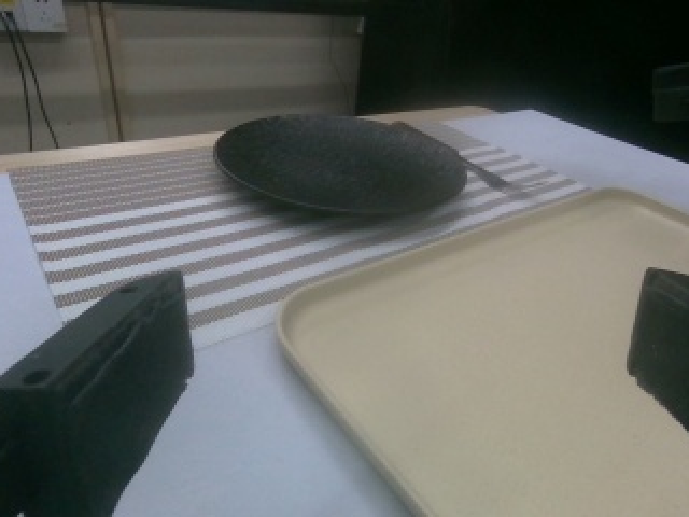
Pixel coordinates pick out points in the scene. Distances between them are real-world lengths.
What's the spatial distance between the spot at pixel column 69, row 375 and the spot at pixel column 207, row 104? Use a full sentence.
The spot at pixel column 207, row 104 lies at a distance from the spot at pixel column 69, row 375 of about 164.8 cm.

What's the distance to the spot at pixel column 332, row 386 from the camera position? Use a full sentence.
From the viewpoint of this photo, the spot at pixel column 332, row 386 is 21.0 cm away.

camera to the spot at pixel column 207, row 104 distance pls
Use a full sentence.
Relative to the camera, the spot at pixel column 207, row 104 sits at a depth of 156.5 cm.

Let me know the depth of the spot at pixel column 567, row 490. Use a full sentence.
The camera depth at the spot at pixel column 567, row 490 is 17.7 cm.

